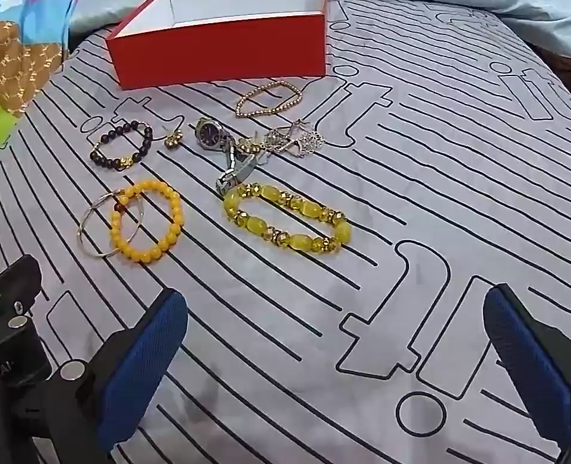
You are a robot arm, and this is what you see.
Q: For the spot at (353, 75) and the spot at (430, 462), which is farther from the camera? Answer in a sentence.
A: The spot at (353, 75) is farther.
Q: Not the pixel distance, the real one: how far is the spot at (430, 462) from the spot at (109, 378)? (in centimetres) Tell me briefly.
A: Roughly 15.7 cm.
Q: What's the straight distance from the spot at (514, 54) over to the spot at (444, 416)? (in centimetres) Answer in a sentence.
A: My estimate is 41.5 cm.
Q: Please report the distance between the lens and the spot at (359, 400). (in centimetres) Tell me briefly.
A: About 17.4 cm.
